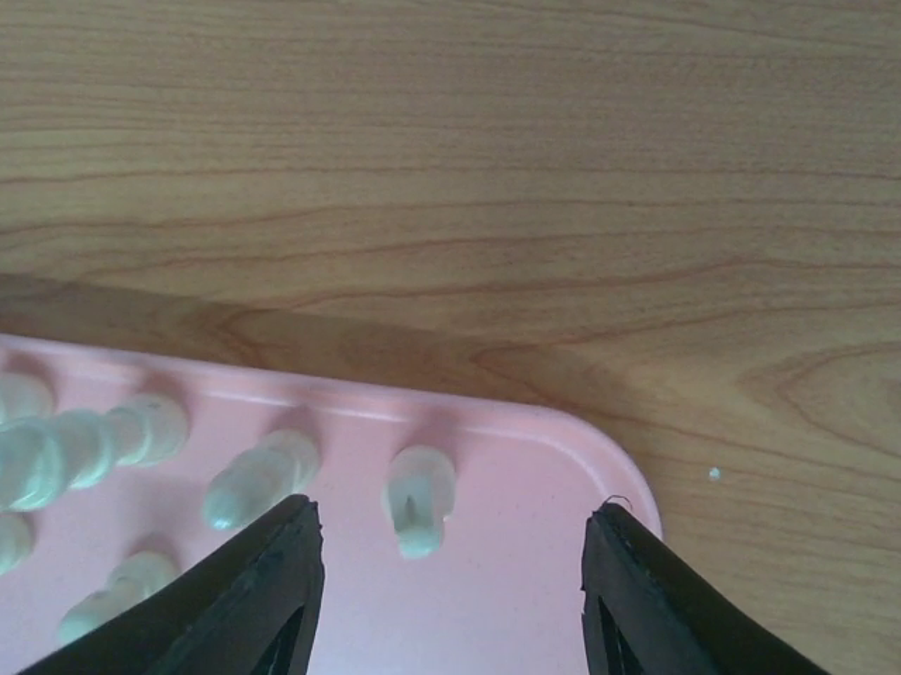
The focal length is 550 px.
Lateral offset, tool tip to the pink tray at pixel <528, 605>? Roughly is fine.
18 mm to the right.
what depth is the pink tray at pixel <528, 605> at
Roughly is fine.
Approx. 141 mm.
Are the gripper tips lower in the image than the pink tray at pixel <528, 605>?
No.
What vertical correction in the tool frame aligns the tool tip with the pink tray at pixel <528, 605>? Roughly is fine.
52 mm down.
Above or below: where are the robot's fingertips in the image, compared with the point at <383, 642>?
Above.
